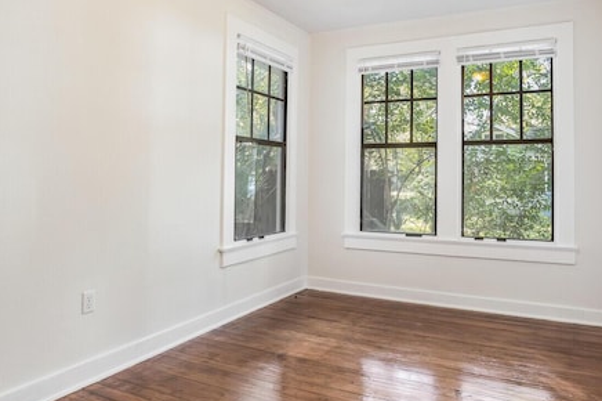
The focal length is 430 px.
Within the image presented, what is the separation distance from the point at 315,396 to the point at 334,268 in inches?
86.4

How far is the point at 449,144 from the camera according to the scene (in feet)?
12.7

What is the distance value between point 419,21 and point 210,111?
215 cm

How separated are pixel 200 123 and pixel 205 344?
5.21ft

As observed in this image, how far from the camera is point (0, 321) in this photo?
226cm

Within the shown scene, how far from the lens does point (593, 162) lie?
3.27 m

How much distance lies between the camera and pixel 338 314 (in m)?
3.78

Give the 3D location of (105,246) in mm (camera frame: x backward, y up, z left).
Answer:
(-2720, -266, 1133)

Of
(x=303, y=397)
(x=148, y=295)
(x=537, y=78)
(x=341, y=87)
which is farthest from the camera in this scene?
(x=341, y=87)

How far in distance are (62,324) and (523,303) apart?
336 centimetres

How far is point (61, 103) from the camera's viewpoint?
96.7 inches

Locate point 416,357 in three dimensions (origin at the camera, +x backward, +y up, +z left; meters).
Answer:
(-2.82, -1.03, -0.76)

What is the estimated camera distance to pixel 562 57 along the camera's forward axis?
11.0 feet

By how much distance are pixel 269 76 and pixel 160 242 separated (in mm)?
1910

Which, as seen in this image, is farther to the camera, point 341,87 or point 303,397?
point 341,87

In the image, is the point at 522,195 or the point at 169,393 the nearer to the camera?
the point at 169,393

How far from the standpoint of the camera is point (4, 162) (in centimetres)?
224

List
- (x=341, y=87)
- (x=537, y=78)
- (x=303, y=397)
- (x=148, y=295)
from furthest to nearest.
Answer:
(x=341, y=87) > (x=537, y=78) > (x=148, y=295) > (x=303, y=397)

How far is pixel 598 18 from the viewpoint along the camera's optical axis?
3.20 metres

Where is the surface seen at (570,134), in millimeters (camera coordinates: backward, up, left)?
(-3337, 543, -2237)

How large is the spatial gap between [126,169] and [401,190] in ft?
8.20

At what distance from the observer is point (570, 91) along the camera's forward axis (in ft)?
10.9

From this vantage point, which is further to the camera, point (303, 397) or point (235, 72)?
point (235, 72)
